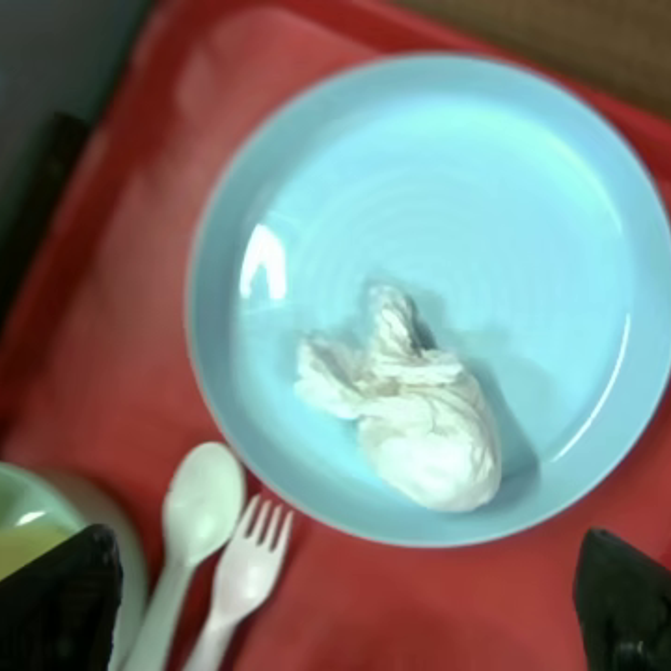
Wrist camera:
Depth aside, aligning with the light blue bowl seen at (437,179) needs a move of 3.5 cm to the right and 2.7 cm up.
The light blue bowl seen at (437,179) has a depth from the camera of 24.4 cm.
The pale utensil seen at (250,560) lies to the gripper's left.
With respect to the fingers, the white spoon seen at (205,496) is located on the left.
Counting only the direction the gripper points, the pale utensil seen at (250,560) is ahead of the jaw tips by 12.0 cm.
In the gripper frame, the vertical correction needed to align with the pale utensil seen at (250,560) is 12.2 cm down.
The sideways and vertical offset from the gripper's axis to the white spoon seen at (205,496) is 6.0 cm to the left and 9.8 cm down.
